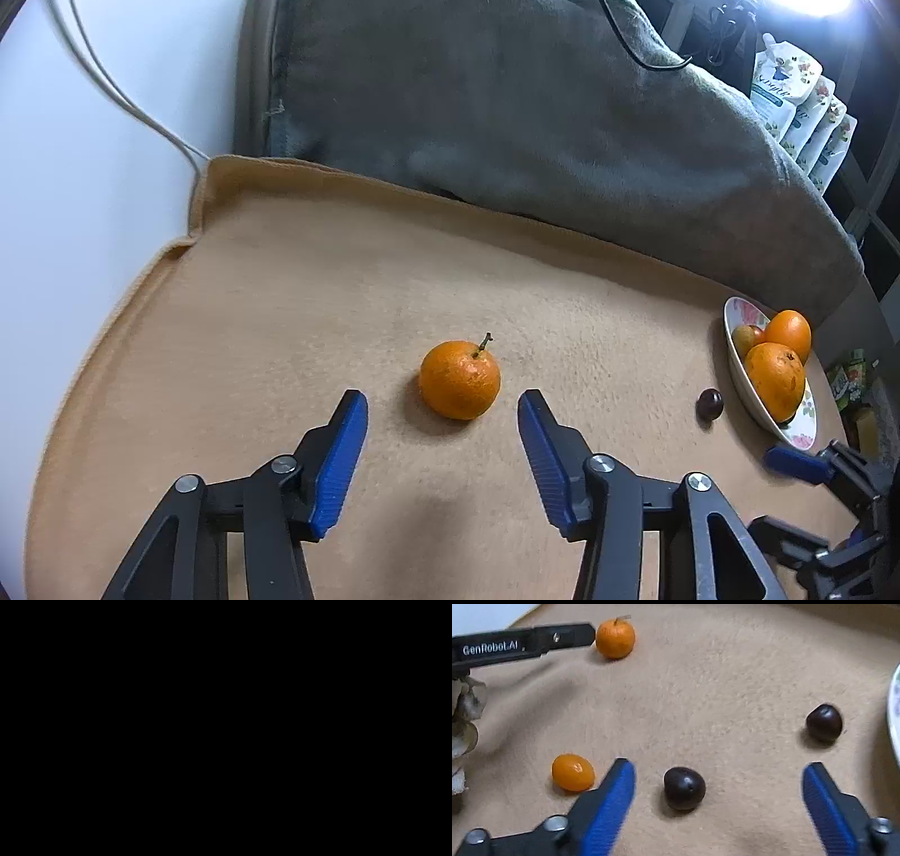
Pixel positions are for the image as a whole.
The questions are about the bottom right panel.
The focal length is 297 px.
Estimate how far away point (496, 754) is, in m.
0.194
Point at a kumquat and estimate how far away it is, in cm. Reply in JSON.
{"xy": [573, 771], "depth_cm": 16.3}
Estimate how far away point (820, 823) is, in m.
0.089
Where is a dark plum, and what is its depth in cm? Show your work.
Position in the image: (683, 788)
Endpoints: (664, 790), (706, 790)
Size in pixels = 706 − 664 = 42 px
True size ≈ 2.2 cm
Depth = focal length × true size ÷ size in pixels = 297 × 2.2 ÷ 42 = 15.6 cm
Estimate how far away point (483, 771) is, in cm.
18.3
